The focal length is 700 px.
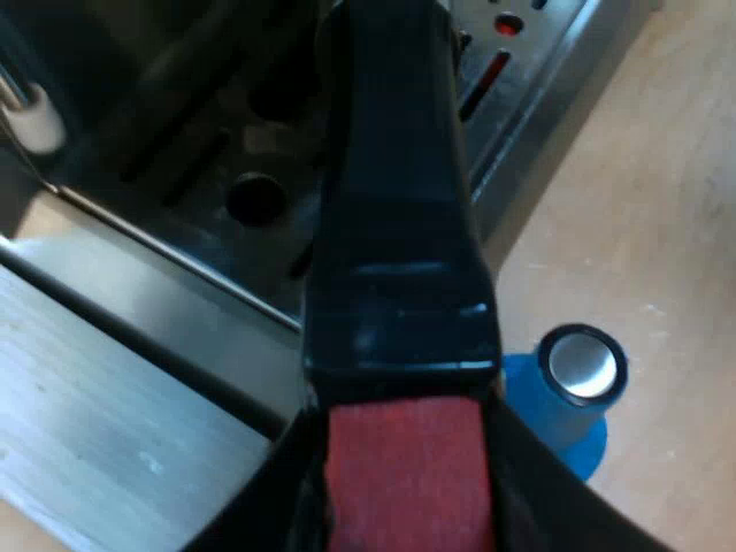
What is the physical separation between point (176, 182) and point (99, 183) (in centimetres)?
2.3

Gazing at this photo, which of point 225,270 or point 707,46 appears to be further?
point 707,46

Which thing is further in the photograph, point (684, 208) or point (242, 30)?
point (684, 208)

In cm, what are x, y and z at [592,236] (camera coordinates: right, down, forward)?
(8.8, -2.3, 28.6)

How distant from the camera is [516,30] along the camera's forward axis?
26.2 cm

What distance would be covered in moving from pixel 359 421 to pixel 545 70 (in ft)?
0.652

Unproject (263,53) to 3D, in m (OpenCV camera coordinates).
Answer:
(-0.040, -0.085, 0.248)

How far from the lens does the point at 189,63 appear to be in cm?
24.4

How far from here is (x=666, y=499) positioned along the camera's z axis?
240 mm

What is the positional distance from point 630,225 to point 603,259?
2.1 cm

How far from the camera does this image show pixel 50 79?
201 mm

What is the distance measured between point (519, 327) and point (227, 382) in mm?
118

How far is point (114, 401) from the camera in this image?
7.70 inches

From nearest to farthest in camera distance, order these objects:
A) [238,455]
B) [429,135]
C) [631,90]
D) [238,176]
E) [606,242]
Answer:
1. [429,135]
2. [238,455]
3. [238,176]
4. [606,242]
5. [631,90]

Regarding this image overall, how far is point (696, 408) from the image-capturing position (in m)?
0.255

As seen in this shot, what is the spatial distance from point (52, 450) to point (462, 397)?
0.467 ft

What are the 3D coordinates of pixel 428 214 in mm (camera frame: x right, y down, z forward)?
(7, -11, 100)

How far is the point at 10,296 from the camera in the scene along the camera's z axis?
20.8 centimetres

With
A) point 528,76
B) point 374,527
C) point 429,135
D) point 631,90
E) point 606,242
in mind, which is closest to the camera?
point 374,527

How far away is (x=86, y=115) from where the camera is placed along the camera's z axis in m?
0.221

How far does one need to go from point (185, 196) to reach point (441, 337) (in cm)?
15.1

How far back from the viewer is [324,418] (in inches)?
3.64

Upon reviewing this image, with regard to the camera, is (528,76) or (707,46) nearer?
(528,76)
